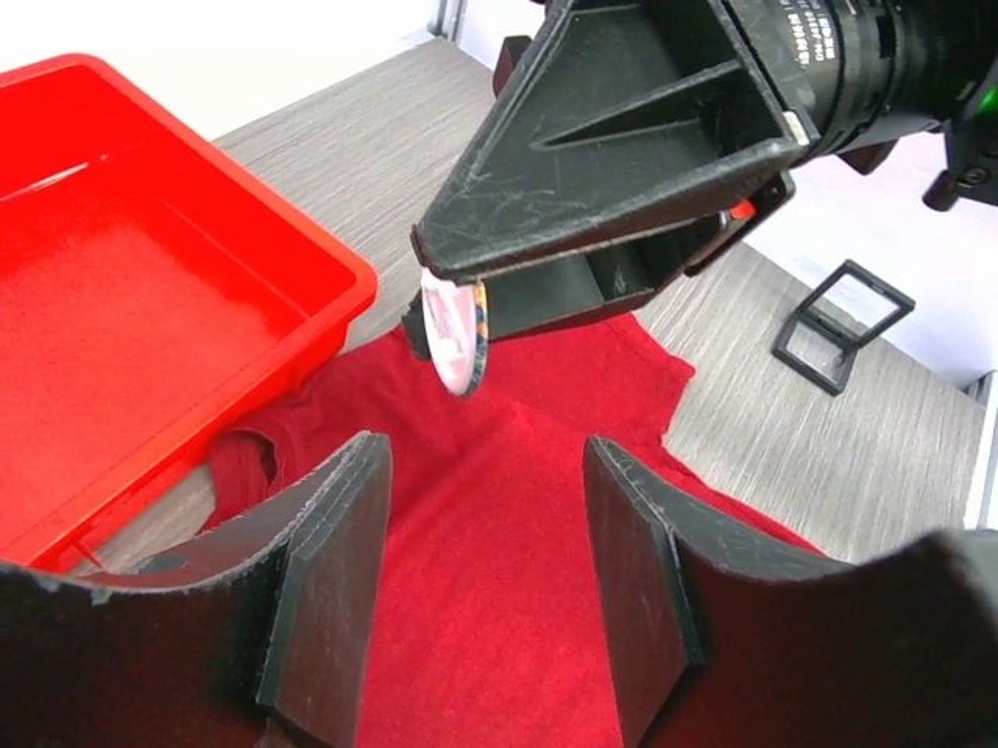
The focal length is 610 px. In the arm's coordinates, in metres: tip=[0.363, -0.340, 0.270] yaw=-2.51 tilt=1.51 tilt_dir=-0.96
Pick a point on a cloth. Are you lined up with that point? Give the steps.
Cloth: pixel (487, 642)
Going straight down, the gripper lands at: (393, 659)
Error right in the image ≈ 0.054 m
Error up in the image ≈ 0.011 m
Image right, in the arm's axes = (cos(yaw), sin(yaw)) = (cos(-2.51), sin(-2.51)) = (-0.807, -0.590)
Image up, in the arm's axes = (-sin(yaw), cos(yaw)) = (0.590, -0.807)
Move = error right * image right + error up * image up = 0.054 * (-0.807, -0.590) + 0.011 * (0.590, -0.807) = (-0.037, -0.041) m
New position = tip + move = (0.363, -0.340) + (-0.037, -0.041) = (0.326, -0.381) m
Distance to move = sqrt((-0.037)^2 + (-0.041)^2) = 0.055 m
Lined up (within 0.02 m)? 0.055 >= 0.02, so no
